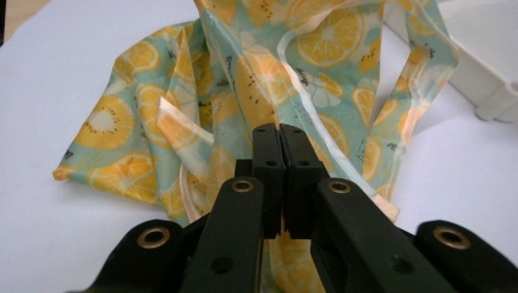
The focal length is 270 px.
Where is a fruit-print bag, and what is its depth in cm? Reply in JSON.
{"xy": [273, 62], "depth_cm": 17.3}
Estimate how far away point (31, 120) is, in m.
0.220
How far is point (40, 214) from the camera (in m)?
0.179
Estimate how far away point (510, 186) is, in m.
0.215
